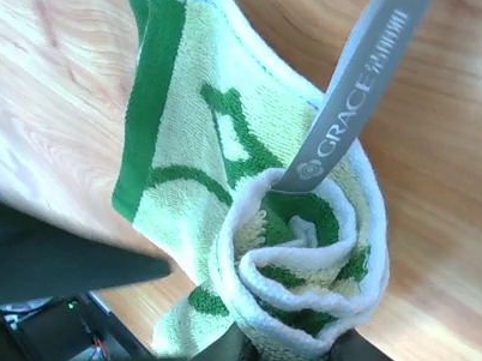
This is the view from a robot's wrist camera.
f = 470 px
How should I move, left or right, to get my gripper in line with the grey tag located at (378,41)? Right
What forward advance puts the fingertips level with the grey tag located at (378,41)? 2.5cm
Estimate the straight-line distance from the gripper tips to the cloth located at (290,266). 3.0cm
